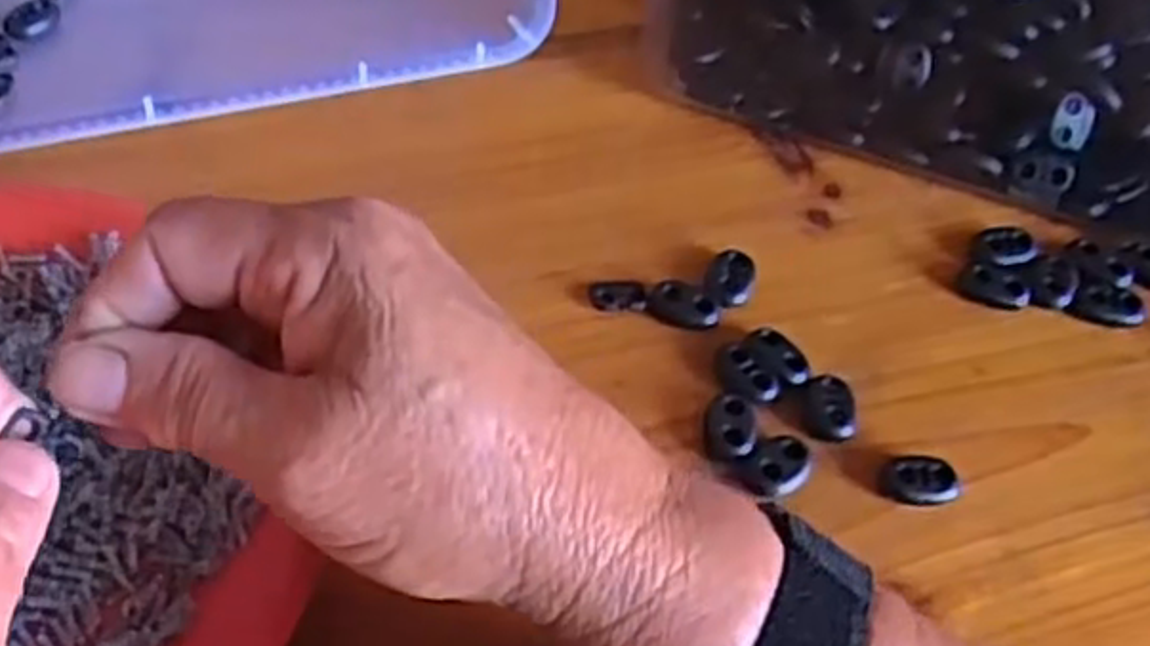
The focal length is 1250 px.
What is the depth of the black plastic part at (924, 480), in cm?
36.1
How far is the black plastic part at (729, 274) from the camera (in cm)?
40.4
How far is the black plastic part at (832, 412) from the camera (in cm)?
37.4
